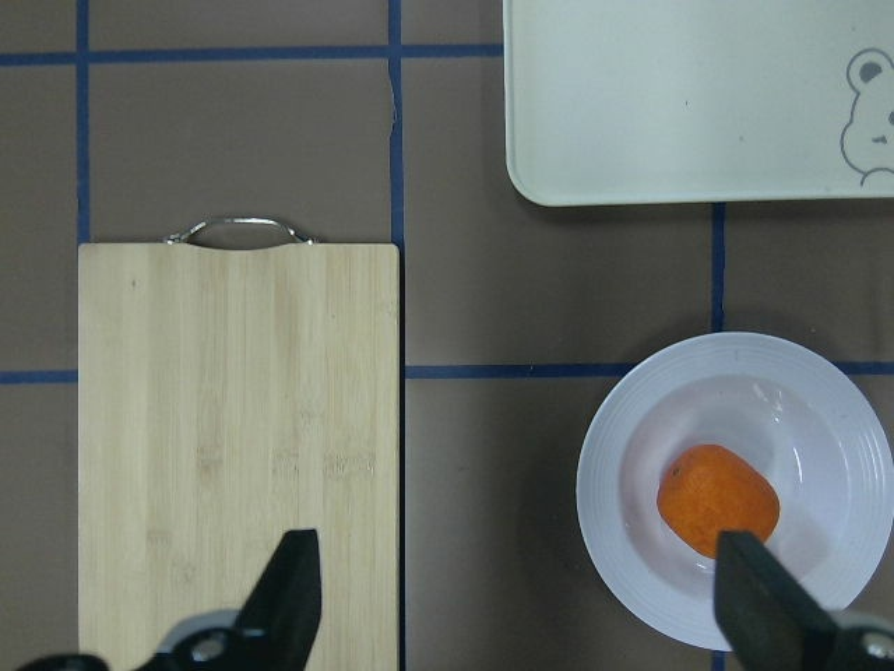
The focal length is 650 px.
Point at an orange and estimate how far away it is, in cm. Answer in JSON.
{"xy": [713, 492], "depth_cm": 41.8}
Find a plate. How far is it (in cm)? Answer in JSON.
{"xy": [756, 394], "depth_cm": 46.2}
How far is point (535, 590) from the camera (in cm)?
48.5
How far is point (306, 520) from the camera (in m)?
0.48
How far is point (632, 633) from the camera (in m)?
0.48
